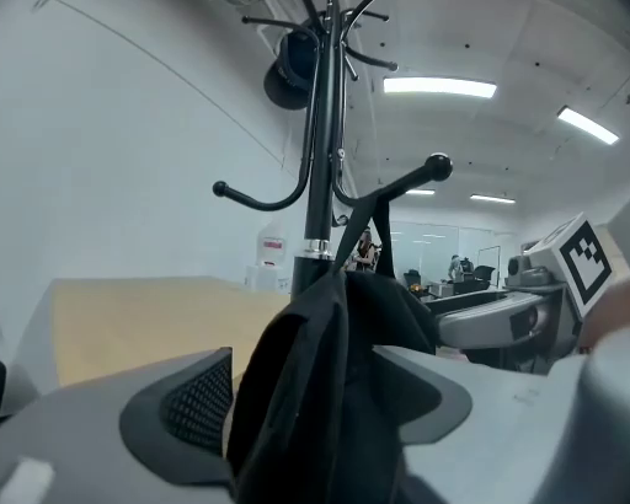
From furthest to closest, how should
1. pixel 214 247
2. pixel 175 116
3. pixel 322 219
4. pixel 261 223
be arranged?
1. pixel 261 223
2. pixel 214 247
3. pixel 175 116
4. pixel 322 219

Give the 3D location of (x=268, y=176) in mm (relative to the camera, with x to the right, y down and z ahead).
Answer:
(-494, -835, 1917)

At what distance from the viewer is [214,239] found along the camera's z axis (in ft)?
4.314

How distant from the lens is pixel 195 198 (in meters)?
1.108

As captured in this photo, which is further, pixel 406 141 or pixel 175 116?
pixel 406 141

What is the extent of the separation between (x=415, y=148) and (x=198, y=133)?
4.168 m

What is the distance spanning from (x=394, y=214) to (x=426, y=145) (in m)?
2.084

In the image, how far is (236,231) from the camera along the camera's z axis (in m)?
1.545

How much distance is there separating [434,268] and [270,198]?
471.2 centimetres

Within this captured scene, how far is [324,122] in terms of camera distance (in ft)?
0.721

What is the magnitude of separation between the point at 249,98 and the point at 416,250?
5010 mm

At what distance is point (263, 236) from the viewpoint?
184.2 centimetres

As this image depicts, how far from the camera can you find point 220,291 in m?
0.860

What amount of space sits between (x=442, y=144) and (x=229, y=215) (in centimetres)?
430.6

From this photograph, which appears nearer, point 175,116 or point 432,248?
point 175,116

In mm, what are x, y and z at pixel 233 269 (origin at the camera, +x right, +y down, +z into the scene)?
(-724, 155, 1542)

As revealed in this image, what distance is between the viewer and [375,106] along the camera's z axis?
8.566ft

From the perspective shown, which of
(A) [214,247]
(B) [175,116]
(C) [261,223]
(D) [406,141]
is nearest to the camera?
(B) [175,116]

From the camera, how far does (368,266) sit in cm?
286.5

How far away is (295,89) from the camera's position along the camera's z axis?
27.2cm

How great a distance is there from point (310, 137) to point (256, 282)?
0.876 metres

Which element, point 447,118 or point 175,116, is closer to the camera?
point 175,116

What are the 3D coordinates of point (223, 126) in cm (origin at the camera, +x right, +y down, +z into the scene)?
(-71.5, -103.0, 123.4)
